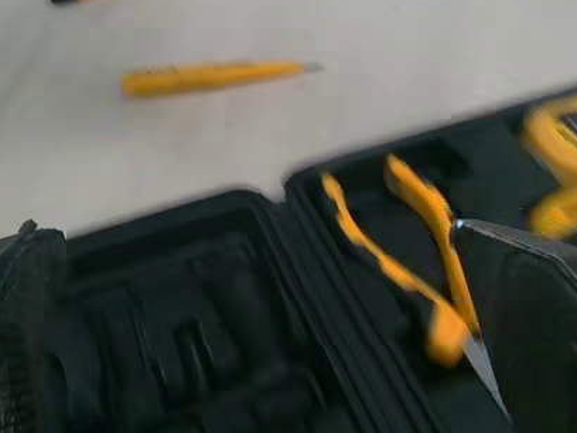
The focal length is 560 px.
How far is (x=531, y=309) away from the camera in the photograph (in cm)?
8.0

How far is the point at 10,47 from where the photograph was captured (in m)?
0.370

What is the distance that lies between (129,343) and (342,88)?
20.3cm

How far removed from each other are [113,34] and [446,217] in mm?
268

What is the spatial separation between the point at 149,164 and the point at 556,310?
0.253 metres

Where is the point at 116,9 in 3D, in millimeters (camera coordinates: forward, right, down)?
(400, -130, -157)

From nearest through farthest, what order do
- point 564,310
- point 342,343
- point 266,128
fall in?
point 564,310 < point 342,343 < point 266,128

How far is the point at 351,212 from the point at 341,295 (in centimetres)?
4.9

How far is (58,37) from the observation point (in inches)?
14.85

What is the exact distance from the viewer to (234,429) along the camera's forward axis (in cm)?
19.8

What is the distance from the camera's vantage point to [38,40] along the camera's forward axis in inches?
14.75

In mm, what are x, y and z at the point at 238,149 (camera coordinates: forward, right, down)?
(307, -28, -38)

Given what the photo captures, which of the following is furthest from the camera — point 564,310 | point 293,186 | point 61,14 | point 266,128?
point 61,14

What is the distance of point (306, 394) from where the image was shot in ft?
0.665

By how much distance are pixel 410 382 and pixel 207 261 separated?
0.095 m

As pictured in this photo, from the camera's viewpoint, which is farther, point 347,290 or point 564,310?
point 347,290

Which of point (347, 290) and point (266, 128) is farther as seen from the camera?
point (266, 128)

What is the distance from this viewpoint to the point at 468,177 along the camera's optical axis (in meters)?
0.265

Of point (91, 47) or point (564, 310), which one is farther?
point (91, 47)

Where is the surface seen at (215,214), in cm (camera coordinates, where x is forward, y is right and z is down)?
(24.5, -3.3, -0.1)

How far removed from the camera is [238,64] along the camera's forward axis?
34.6 cm

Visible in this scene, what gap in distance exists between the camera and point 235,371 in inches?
8.26

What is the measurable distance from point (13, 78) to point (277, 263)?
0.242 meters
